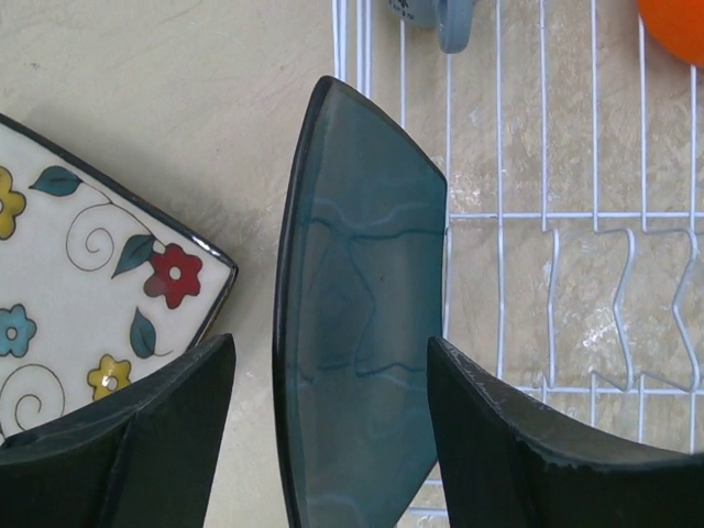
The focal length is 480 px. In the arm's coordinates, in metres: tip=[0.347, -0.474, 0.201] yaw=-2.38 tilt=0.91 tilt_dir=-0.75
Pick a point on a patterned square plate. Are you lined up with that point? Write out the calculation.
Patterned square plate: pixel (53, 288)
Spot straight below the gripper: (329, 344)
Gap right in the picture: about -0.201 m
Gap up in the picture: about 0.019 m
Picture right, in the arm's axes = (cos(yaw), sin(yaw)) = (cos(-2.38), sin(-2.38)) = (-0.724, -0.690)
Picture up, in the arm's axes = (-sin(yaw), cos(yaw)) = (0.690, -0.724)
Move = gap right * picture right + gap up * picture up = -0.201 * (-0.724, -0.690) + 0.019 * (0.690, -0.724) = (0.159, 0.125) m
New position = tip + move = (0.347, -0.474) + (0.159, 0.125) = (0.506, -0.349) m
Length of the move = sqrt(0.159^2 + 0.125^2) = 0.202 m
Lined up (within 0.02 m)? 0.202 >= 0.02, so no
